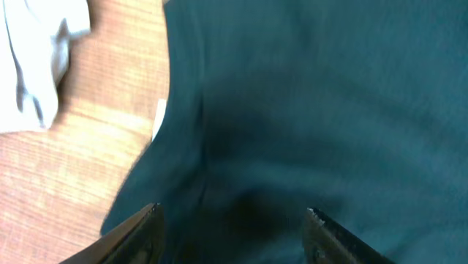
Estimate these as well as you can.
> Measure the sideways offset of the black garment at (x=316, y=119) from the jaws. (in inches) Leave out the unit. Count right as positive.
2.2
> What's the approach distance from the fingertips to the black garment at (x=316, y=119)? (in inches) Leave out the unit.
3.1
> Is the black garment at (x=316, y=119) higher or lower than the gripper's aim point in the wrist camera, and by what distance? (in inches) Leave out the unit. Count up as positive.
0.4
